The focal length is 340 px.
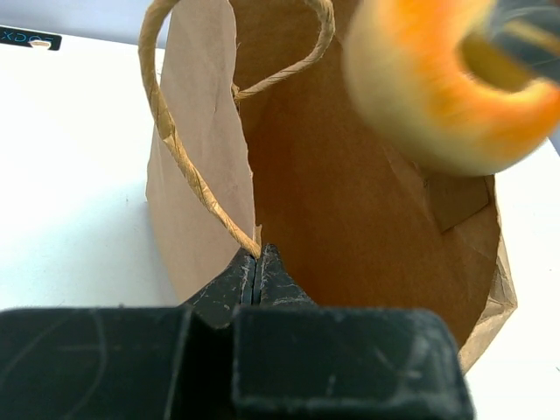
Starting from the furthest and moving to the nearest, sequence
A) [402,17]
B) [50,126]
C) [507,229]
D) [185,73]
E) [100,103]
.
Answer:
[507,229] > [100,103] > [50,126] > [185,73] > [402,17]

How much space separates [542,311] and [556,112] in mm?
548

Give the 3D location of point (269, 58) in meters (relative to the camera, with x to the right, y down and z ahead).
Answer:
(-0.003, -0.129, 0.285)

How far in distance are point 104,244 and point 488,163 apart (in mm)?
394

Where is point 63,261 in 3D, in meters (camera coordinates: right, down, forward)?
(-0.236, 0.054, 0.382)

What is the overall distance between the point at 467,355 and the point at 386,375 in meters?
0.144

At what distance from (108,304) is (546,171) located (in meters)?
0.840

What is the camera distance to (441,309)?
19.8cm

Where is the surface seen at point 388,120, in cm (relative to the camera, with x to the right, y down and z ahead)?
(4.6, -3.7, 13.7)

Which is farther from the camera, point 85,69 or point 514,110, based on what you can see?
point 85,69

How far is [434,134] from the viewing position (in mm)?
132

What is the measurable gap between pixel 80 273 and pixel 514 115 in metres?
0.412

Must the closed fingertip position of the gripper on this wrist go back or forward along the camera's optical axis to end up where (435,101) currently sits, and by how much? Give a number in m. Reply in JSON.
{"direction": "back", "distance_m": 0.024}

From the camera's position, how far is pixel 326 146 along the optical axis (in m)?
0.299

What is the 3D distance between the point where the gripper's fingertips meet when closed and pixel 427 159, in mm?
81

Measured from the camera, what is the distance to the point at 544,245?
0.605 meters

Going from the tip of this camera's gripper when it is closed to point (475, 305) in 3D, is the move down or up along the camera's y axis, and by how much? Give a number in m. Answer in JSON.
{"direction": "down", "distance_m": 0.031}

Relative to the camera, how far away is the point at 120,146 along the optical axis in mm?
465

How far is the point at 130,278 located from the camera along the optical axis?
1.291 feet

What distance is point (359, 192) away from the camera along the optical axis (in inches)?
10.74

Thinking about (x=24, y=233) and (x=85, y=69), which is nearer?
(x=24, y=233)

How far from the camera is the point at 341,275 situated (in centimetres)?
30.0

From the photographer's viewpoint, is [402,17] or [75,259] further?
[75,259]

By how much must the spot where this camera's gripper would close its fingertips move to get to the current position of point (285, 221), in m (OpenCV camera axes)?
(0.018, -0.008, 0.219)

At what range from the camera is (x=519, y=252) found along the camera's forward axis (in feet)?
1.903

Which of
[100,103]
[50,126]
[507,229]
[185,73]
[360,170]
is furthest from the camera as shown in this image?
[507,229]
